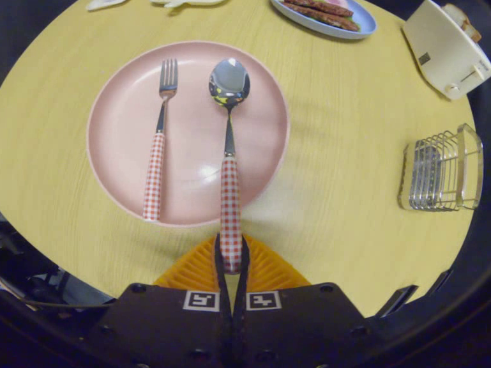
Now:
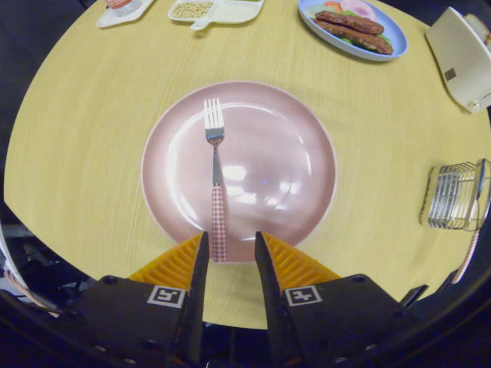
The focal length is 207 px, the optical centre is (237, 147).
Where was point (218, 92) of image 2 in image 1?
[176, 52]
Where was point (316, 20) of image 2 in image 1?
[283, 2]
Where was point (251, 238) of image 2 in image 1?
[194, 201]
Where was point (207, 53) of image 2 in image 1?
[176, 28]
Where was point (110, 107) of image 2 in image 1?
[80, 74]
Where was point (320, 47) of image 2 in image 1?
[285, 25]
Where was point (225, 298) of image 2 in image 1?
hidden
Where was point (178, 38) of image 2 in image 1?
[153, 16]
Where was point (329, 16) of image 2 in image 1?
out of view
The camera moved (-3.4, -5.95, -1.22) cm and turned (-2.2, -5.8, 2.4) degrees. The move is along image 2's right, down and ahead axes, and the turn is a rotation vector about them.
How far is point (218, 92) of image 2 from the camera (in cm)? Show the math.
Match in image 1: (176, 52)
Lens distortion: too large to triangulate
Estimated depth ≈ 21.9 cm
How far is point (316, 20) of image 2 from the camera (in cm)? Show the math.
Match in image 1: (283, 2)
Lens distortion: too large to triangulate
Estimated depth ≈ 24.1 cm
